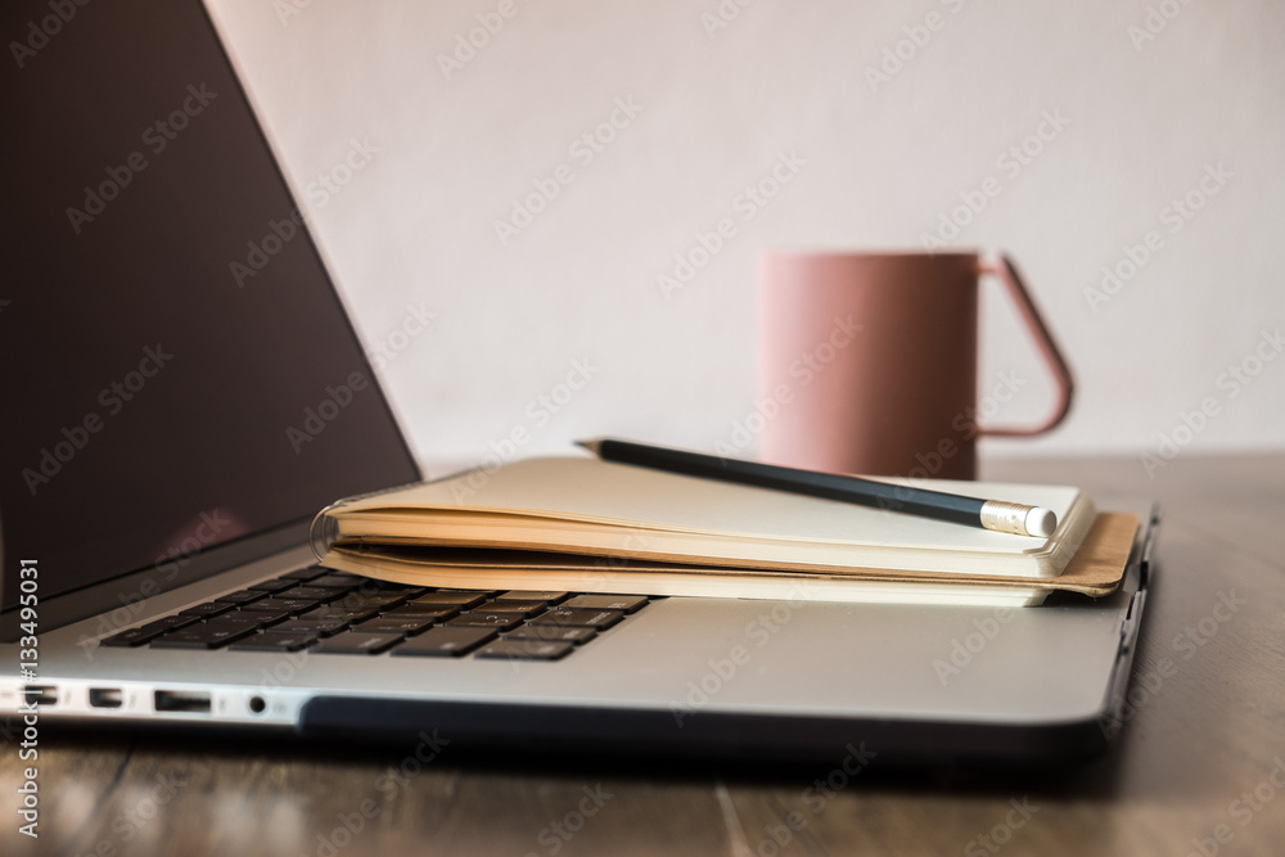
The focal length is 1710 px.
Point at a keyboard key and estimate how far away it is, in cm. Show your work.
Location: (445, 643)
Endpoints: (393, 650), (494, 634)
Size in pixels = sqrt((494 - 393)^2 + (650 - 634)^2) = 102 px
True size: about 2.0 cm
Distance from the camera = focal length * true size / size in pixels = 1710 * 2.0 / 102 = 33.5 cm
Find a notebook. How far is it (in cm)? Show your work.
Location: (711, 541)
Endpoints: (312, 528), (1122, 554)
Size in pixels = sqrt((1122 - 312)^2 + (554 - 528)^2) = 810 px
True size: about 18.4 cm
Distance from the camera = focal length * true size / size in pixels = 1710 * 18.4 / 810 = 38.8 cm
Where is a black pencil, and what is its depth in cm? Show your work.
Location: (834, 488)
Endpoints: (576, 442), (1054, 523)
Size in pixels = sqrt((1054 - 576)^2 + (523 - 442)^2) = 485 px
True size: about 11.9 cm
Distance from the camera = focal length * true size / size in pixels = 1710 * 11.9 / 485 = 42.0 cm
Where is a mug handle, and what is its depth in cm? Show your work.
Location: (1044, 347)
Endpoints: (1006, 256), (1046, 431)
Size in pixels = sqrt((1046 - 1006)^2 + (431 - 256)^2) = 180 px
True size: about 5.9 cm
Distance from the camera = focal length * true size / size in pixels = 1710 * 5.9 / 180 = 56.0 cm
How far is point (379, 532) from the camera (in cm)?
39.9
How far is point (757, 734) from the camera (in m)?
0.301
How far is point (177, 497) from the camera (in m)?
0.424
